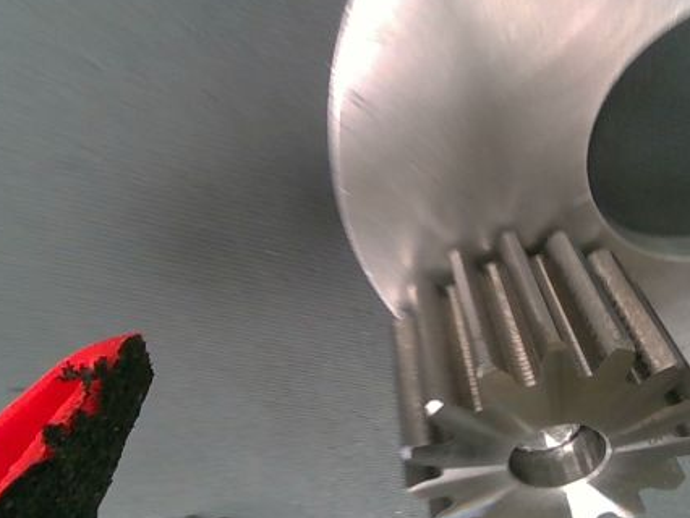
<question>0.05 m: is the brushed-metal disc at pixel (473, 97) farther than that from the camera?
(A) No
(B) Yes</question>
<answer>(B)</answer>
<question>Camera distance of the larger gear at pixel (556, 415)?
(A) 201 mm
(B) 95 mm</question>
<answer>(B)</answer>
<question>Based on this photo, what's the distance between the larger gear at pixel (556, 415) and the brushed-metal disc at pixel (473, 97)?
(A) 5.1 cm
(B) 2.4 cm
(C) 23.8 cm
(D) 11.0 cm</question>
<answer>(A)</answer>
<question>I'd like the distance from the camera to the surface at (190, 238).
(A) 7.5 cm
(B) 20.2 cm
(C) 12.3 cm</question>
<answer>(C)</answer>
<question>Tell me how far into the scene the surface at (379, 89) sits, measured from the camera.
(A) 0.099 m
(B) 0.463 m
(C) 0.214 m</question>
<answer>(A)</answer>
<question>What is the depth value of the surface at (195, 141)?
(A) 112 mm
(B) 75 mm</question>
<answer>(A)</answer>
